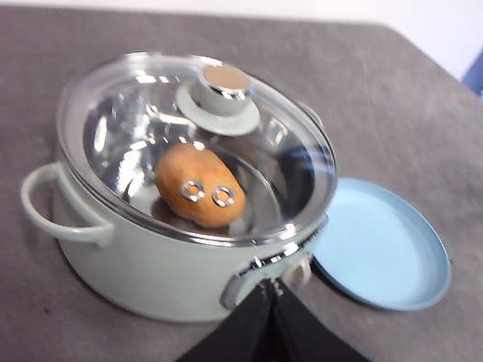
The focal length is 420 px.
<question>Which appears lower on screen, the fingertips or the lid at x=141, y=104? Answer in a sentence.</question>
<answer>In the picture, the fingertips appear lower than the lid at x=141, y=104.</answer>
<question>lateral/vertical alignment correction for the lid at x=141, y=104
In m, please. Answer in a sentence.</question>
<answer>Depth aside, aligning with the lid at x=141, y=104 needs a move of 0.127 m to the left and 0.022 m up.</answer>
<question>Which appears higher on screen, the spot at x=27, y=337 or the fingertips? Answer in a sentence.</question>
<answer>In the image, the fingertips appear higher than the spot at x=27, y=337.</answer>
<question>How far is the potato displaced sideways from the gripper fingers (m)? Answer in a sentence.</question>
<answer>For the fingers to line up with the potato, the hand should shift 0.077 m to the left.</answer>
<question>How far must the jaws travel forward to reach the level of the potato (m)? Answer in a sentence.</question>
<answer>The remaining forward travel before the fingers are even with the potato is 0.258 m.</answer>
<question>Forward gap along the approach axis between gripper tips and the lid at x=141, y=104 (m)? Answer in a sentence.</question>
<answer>The forward distance from the fingertips along the gripper's axis to the lid at x=141, y=104 is 0.307 m.</answer>
